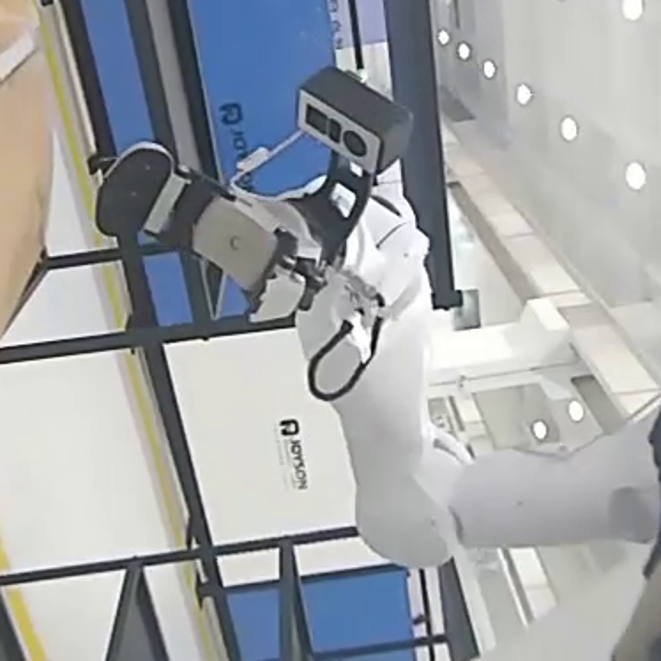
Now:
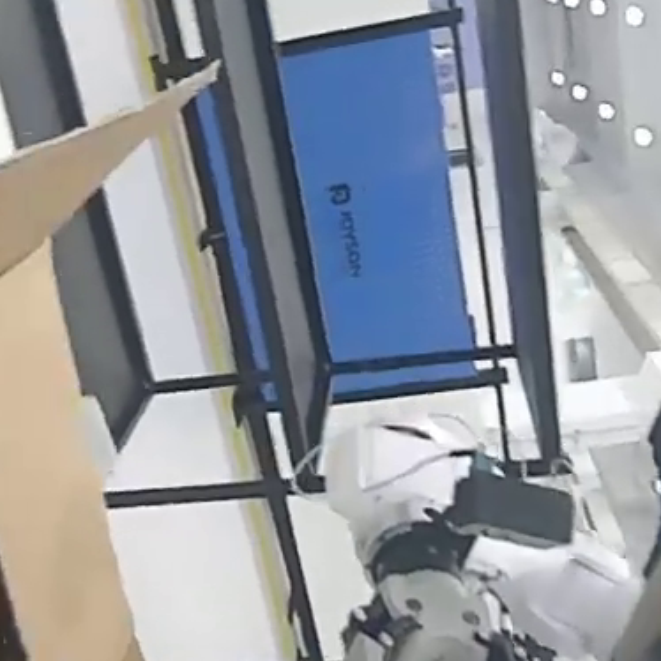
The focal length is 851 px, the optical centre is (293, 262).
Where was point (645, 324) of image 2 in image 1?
[525, 273]
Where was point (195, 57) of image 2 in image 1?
out of view
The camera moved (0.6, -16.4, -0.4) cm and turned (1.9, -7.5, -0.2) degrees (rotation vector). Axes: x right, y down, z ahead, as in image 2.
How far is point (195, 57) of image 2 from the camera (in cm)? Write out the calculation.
In image 1: out of view, so can't triangulate
Depth by eye: about 325.5 cm
